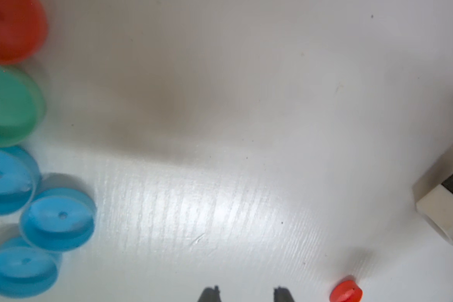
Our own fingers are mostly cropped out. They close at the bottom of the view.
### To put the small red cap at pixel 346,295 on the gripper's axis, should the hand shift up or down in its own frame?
down

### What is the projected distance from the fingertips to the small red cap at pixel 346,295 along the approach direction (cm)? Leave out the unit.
7.6

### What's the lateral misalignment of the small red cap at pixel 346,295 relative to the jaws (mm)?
81 right

